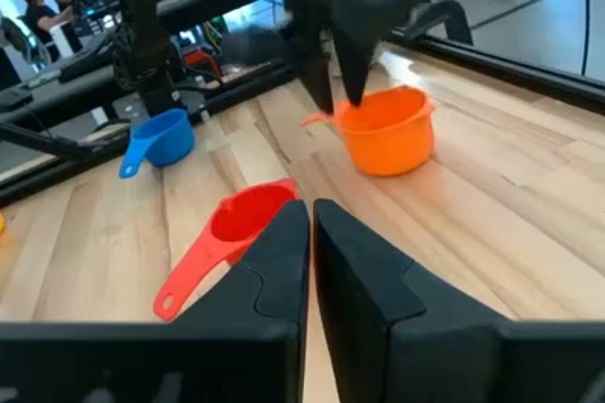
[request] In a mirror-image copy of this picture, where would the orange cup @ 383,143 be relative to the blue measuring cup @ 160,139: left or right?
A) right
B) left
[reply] B) left
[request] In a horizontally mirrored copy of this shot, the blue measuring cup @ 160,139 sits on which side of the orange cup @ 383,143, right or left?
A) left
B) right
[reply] B) right
